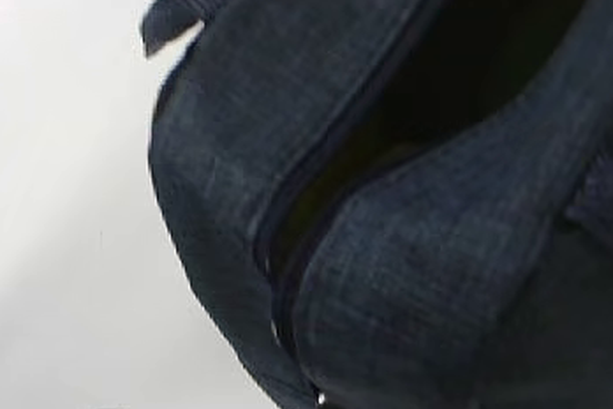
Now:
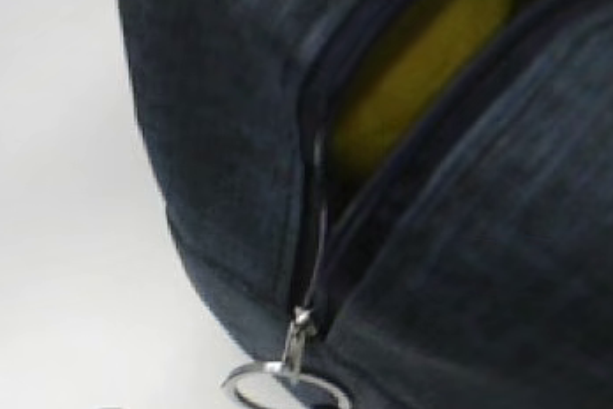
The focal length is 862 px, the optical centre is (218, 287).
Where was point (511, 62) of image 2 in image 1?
[329, 219]
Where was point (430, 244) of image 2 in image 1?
[313, 315]
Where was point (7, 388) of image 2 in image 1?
out of view
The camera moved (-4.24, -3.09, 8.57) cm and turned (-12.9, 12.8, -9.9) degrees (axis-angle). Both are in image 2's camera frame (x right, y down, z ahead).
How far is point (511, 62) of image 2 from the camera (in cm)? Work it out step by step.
In image 1: (329, 219)
Lens distortion: small
Corrected for the turn = (329, 219) rotated by (12.9, -12.8, 9.9) degrees = (164, 22)
Shift in x = 164 - 511 = -347 px
Pixels from centre = 164 - 218 = -54 px
Depth = (focal length * move right - pixels from centre * move ahead) / shift = (862 * (-4.24) - (-54) * 8.57) / (-347) = (-3654.88 - (-462.78)) / (-347) = -3192.1 / (-347) = 9.2 cm
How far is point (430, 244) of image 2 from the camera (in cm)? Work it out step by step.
In image 1: (313, 315)
Lens distortion: small
Corrected for the turn = (313, 315) rotated by (12.9, -12.8, 9.9) degrees = (131, 118)
Shift in x = 131 - 430 = -299 px
Pixels from centre = 131 - 218 = -87 px
Depth = (focal length * move right - pixels from centre * move ahead) / shift = (862 * (-4.24) - (-87) * 8.57) / (-299) = (-3654.88 - (-745.59)) / (-299) = -2909.29 / (-299) = 9.7 cm
